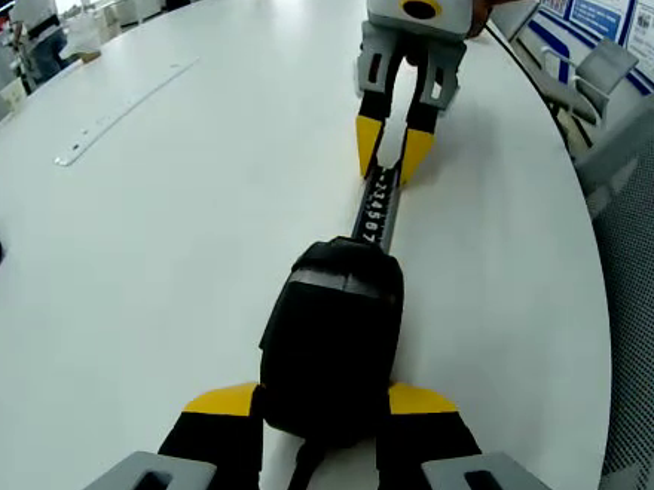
point (x=561, y=342) distance to camera	17.8 centimeters
point (x=556, y=239) depth value	23.1 centimeters
farthest of point (x=477, y=119) and point (x=75, y=227)	Point (x=477, y=119)
camera-to-point (x=372, y=481) distance	13.0 centimeters
camera range to point (x=208, y=46)	50.9 centimeters
point (x=262, y=140) camera distance	29.9 centimeters
